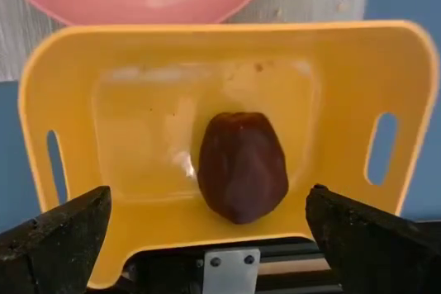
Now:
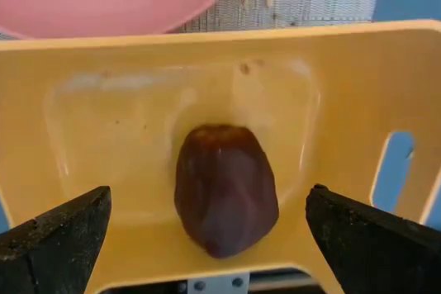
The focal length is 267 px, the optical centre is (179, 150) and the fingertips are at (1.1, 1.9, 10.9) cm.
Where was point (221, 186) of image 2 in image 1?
[242, 161]
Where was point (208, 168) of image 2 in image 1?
[230, 145]
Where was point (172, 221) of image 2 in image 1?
[194, 198]
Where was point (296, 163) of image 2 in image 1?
[302, 148]
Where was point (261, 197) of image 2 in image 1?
[275, 168]
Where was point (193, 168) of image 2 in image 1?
[218, 145]
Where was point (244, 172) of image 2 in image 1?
[261, 148]
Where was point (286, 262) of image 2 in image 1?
[297, 231]
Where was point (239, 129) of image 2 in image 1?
[255, 114]
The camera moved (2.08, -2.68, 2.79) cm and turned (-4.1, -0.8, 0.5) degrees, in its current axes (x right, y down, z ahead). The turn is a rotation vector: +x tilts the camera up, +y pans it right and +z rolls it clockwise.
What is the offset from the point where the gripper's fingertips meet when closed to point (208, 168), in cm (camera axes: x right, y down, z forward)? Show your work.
Match in image 1: (230, 145)
Lens distortion: small
Corrected for the turn = (230, 145) rotated by (4.1, 0.8, -0.5) degrees = (234, 125)
Disparity in y = 125 - 168 = -43 px
Pixels from centre = 125 - 150 = -25 px
Depth = (focal length * move down - pixels from centre * move ahead) / disparity = (267 * (-2.68) - (-25) * 2.79) / (-43) = (-715.56 - (-69.75)) / (-43) = -645.81 / (-43) = 15.0 cm
Right of the camera = (x - centre x) * depth / focal length = (208 - 179) * 15.0 / 267 = 1.6 cm
Down from the camera = (y - centre y) * depth / focal length = (168 - 150) * 15.0 / 267 = 1.0 cm
Offset = (right, down, depth) - fingertips = (1.6, 1.0, 15.0) - (1.1, 1.9, 10.9) = (0.5, -0.9, 4.1) cm
Between the fingers? no
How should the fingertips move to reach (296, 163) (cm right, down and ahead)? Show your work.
Match in image 1: (302, 148)
Lens distortion: small
Corrected for the turn = (302, 148) rotated by (4.1, 0.8, -0.5) degrees = (307, 128)
Disparity in y = 128 - 163 = -35 px
Pixels from centre = 128 - 150 = -22 px
Depth = (focal length * move down - pixels from centre * move ahead) / disparity = (267 * (-2.68) - (-22) * 2.79) / (-35) = (-715.56 - (-61.38)) / (-35) = -654.18 / (-35) = 18.7 cm
Right of the camera = (x - centre x) * depth / focal length = (296 - 179) * 18.7 / 267 = 8.2 cm
Down from the camera = (y - centre y) * depth / focal length = (163 - 150) * 18.7 / 267 = 0.9 cm
Offset = (right, down, depth) - fingertips = (8.2, 0.9, 18.7) - (1.1, 1.9, 10.9) = (7.1, -1.0, 7.8) cm
Between the fingers? no
